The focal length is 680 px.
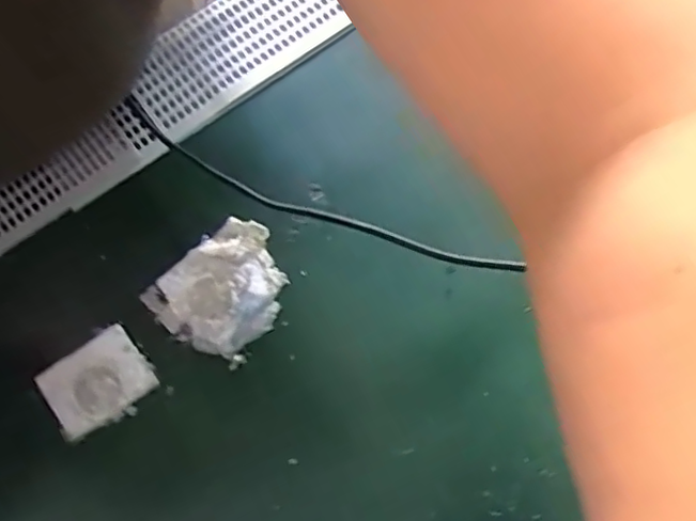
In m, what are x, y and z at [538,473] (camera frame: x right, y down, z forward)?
(0.086, 0.097, 0.311)

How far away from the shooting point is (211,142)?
350 millimetres

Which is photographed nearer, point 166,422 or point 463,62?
point 463,62

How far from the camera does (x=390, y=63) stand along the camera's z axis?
202 mm

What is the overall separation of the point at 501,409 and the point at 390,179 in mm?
127

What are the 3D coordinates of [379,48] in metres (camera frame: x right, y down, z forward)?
(0.009, -0.062, 0.201)

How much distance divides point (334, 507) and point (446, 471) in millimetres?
54

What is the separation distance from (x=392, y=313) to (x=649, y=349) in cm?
19.1

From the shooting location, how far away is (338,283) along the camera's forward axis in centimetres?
33.7

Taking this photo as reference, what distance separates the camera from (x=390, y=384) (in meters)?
0.328

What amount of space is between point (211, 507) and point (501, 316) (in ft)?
0.533

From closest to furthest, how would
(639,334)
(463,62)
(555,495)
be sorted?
(639,334) → (463,62) → (555,495)

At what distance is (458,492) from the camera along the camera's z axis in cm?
31.1

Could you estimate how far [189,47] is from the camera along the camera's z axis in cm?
35.8

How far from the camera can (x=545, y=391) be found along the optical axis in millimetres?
321

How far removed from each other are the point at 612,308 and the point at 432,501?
0.606ft

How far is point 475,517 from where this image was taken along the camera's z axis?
30.7 cm

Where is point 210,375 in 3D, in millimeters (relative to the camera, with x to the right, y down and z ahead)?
(-65, 54, 323)

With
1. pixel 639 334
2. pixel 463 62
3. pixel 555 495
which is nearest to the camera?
pixel 639 334

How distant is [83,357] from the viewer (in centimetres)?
31.9

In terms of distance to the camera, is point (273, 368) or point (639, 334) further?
point (273, 368)

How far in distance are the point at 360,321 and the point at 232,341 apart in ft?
0.205

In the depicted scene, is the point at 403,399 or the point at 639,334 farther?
the point at 403,399
